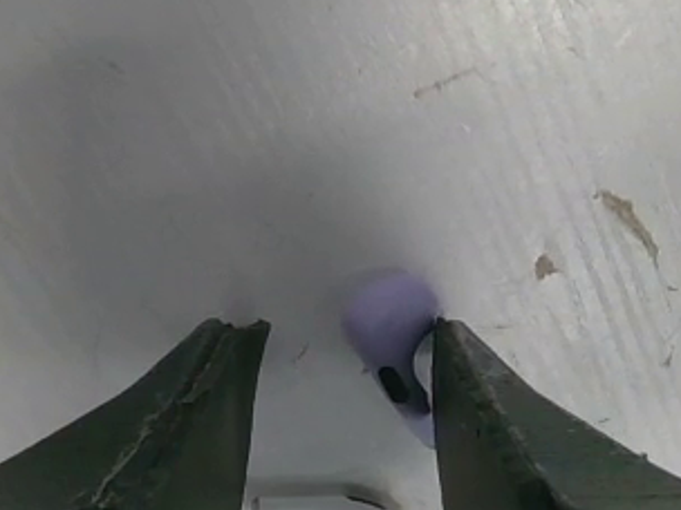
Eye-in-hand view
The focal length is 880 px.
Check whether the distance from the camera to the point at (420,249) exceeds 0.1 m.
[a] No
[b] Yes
b
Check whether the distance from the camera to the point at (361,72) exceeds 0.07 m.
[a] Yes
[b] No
a
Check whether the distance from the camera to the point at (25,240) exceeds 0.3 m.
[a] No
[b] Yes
a
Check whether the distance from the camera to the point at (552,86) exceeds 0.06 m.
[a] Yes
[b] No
a
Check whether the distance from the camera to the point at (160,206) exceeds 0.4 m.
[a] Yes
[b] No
b
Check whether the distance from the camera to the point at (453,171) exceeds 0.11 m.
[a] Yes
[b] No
a
